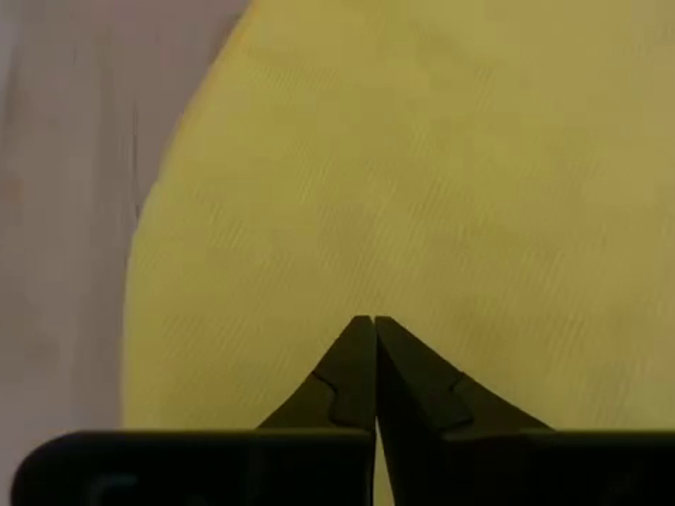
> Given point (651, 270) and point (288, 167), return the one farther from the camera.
My answer is point (288, 167).
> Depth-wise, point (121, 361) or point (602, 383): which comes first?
Point (602, 383), by the look of it.
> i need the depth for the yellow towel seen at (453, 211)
13.4 centimeters or so.
